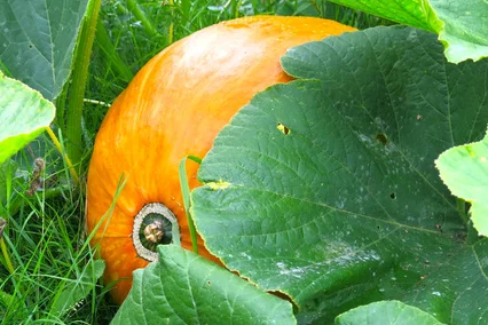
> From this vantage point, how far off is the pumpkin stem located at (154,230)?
1.27m.
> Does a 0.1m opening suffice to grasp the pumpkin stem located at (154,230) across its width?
Yes.
